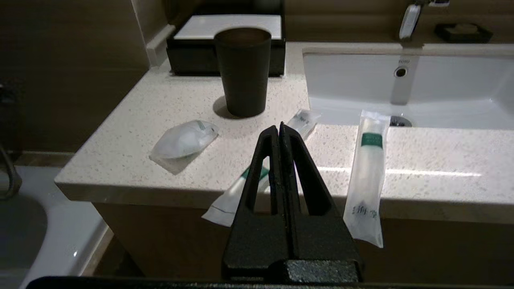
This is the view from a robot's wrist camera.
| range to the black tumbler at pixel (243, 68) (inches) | 13.1 |
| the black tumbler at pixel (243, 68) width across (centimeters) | 6.5 |
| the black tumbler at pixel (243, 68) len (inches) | 4.9 |
